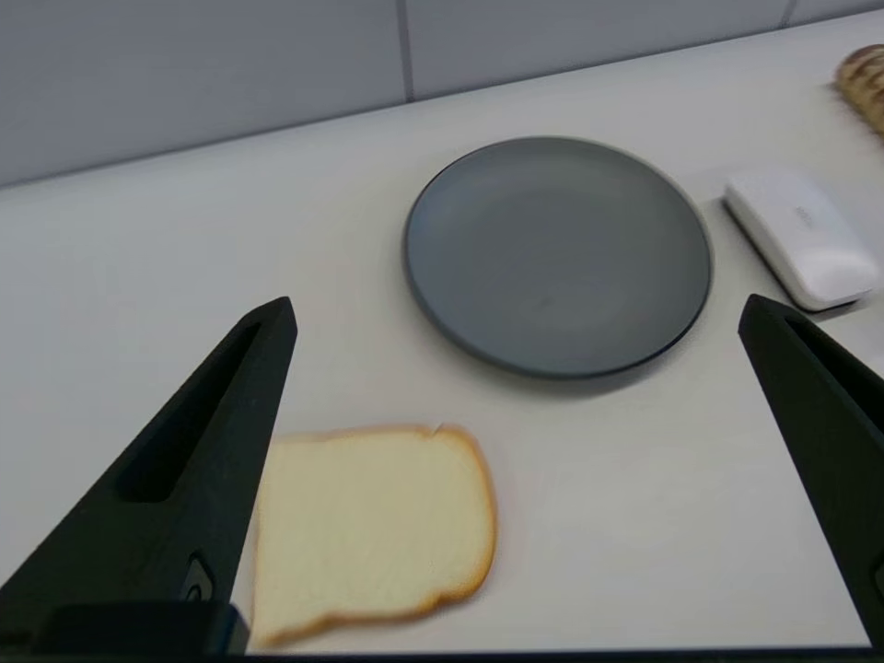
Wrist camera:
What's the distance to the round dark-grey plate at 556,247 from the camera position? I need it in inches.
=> Somewhere near 18 in.
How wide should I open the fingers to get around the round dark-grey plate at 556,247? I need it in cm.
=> Approximately 22 cm.
